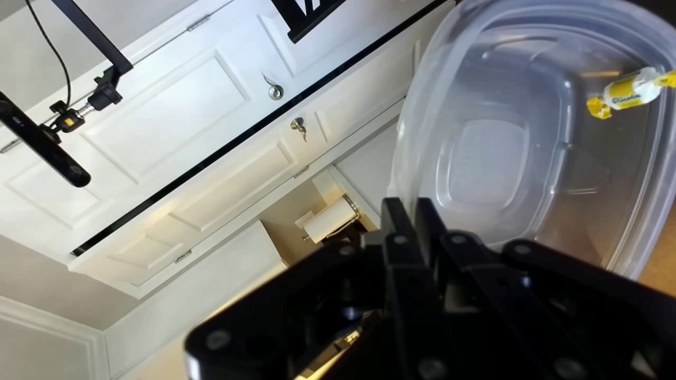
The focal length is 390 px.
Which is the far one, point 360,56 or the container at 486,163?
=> point 360,56
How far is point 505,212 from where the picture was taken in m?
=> 0.24 metres
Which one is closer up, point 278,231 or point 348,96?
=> point 348,96
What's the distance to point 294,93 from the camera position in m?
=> 1.89 metres
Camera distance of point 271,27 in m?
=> 1.59 metres
